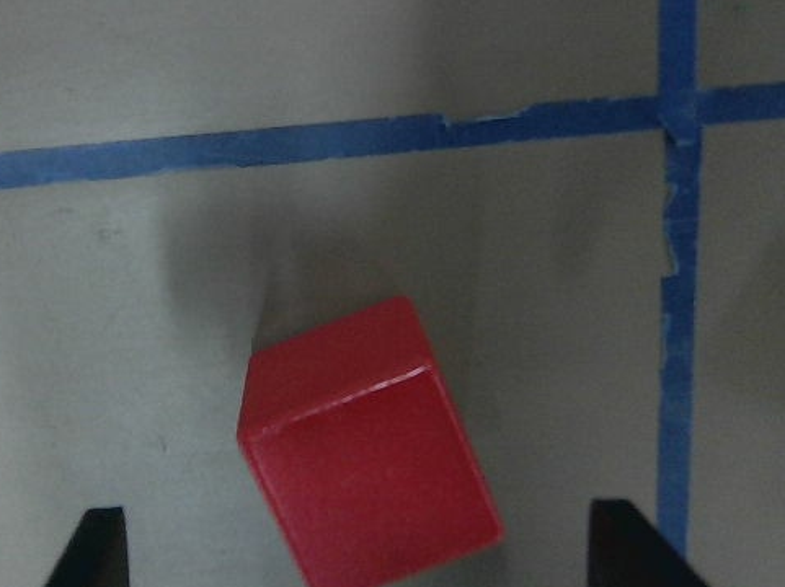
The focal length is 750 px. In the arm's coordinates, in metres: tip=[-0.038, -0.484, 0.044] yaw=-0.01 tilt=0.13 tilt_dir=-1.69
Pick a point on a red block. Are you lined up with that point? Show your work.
Red block: at (351, 441)
Spot straight below the gripper: (349, 495)
Error right in the image ≈ 0.000 m
Error up in the image ≈ 0.013 m
Image right, in the arm's axes = (cos(yaw), sin(yaw)) = (cos(-0.01), sin(-0.01)) = (1.000, -0.010)
Image up, in the arm's axes = (-sin(yaw), cos(yaw)) = (0.010, 1.000)
Move = error right * image right + error up * image up = 0.000 * (1.000, -0.010) + 0.013 * (0.010, 1.000) = (0.000, 0.013) m
Goal = tip + move = (-0.038, -0.484) + (0.000, 0.013) = (-0.038, -0.471) m
Length of the move = sqrt(0.000^2 + 0.013^2) = 0.013 m
Lined up (within 0.02 m)? 0.013 < 0.02, so yes
